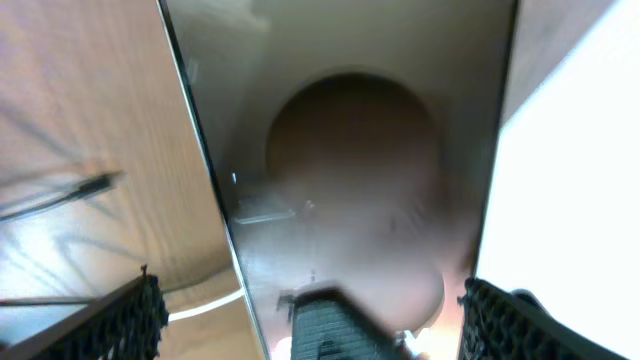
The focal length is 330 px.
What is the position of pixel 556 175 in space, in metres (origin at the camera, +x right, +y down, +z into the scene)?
(0.334, -0.007, 0.460)

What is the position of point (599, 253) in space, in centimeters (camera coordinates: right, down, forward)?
(37.5, 9.9, 43.5)

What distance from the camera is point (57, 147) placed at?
211mm

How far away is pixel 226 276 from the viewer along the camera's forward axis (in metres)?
0.543

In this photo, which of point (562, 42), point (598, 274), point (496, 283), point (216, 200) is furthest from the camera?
point (496, 283)

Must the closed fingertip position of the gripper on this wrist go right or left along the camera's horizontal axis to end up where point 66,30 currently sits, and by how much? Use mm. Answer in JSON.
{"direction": "left", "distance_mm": 126}

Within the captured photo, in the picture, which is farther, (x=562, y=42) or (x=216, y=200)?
(x=562, y=42)

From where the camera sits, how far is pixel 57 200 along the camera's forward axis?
24.9 cm

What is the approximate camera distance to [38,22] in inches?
5.98

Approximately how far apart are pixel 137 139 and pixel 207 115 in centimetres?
5.2

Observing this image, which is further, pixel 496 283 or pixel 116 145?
pixel 496 283

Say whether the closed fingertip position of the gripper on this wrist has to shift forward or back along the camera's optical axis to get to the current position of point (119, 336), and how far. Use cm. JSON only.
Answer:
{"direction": "back", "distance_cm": 2.2}

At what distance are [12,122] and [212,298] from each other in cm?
49.3

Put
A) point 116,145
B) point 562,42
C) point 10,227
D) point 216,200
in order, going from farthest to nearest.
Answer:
1. point 562,42
2. point 216,200
3. point 10,227
4. point 116,145

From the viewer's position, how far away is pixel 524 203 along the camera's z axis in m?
0.516

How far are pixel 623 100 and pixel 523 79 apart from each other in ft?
0.350

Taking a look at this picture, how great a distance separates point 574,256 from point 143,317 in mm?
568

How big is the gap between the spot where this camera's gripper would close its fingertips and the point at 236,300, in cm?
57.5

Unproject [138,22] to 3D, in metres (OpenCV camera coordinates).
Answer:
(-0.097, -0.083, 0.169)

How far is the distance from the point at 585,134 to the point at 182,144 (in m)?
0.475

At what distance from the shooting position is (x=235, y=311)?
24.79 inches

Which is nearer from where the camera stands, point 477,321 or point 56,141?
point 477,321

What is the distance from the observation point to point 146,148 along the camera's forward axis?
243 millimetres

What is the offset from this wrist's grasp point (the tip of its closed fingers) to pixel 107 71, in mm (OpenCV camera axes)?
(-122, -96, 89)

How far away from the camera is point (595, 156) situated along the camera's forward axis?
409mm

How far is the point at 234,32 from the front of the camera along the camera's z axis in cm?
19.5

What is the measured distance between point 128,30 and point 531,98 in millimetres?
485
